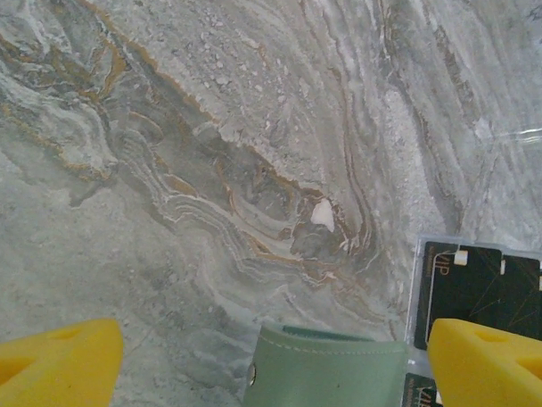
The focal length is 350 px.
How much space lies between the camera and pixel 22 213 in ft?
0.376

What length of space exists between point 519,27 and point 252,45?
1.698 ft

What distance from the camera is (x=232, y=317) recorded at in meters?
0.167

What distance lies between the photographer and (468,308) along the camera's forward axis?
0.261 meters

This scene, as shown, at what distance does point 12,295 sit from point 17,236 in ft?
0.063

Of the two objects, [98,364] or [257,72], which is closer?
[98,364]

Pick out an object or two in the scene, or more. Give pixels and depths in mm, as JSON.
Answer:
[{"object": "holder", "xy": [328, 380], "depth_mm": 112}, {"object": "marble table", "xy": [249, 126], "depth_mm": 178}]

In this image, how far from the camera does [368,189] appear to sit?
0.243 metres

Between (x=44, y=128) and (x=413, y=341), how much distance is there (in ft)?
0.899

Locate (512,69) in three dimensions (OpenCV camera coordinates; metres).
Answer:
(0.328, -0.183, 0.473)

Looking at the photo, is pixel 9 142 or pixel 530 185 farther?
pixel 530 185

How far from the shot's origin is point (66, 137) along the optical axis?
0.124 meters

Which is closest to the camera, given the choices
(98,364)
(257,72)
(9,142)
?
(98,364)

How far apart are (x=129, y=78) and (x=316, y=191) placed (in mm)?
116

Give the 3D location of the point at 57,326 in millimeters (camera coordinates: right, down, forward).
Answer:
(-74, 43, 120)

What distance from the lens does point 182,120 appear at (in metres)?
0.153

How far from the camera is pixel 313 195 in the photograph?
207 millimetres

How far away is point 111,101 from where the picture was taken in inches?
5.29
